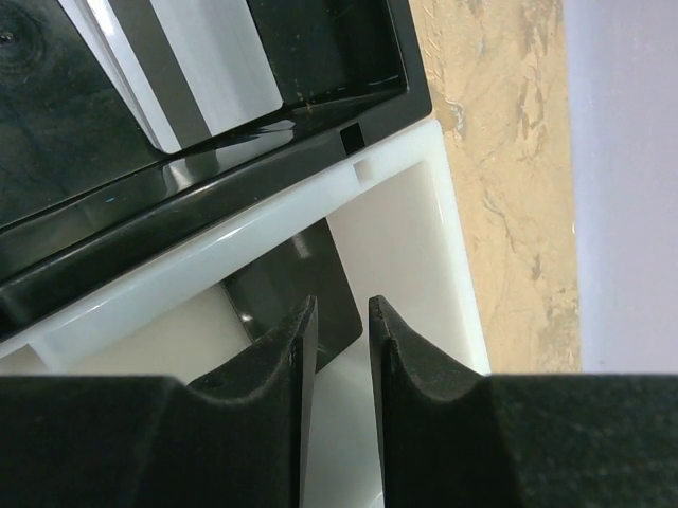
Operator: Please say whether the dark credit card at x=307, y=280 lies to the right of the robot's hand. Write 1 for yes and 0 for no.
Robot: 0
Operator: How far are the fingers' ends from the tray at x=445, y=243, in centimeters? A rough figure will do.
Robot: 4 cm
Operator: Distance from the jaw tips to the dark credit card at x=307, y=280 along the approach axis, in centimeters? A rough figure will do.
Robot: 3 cm
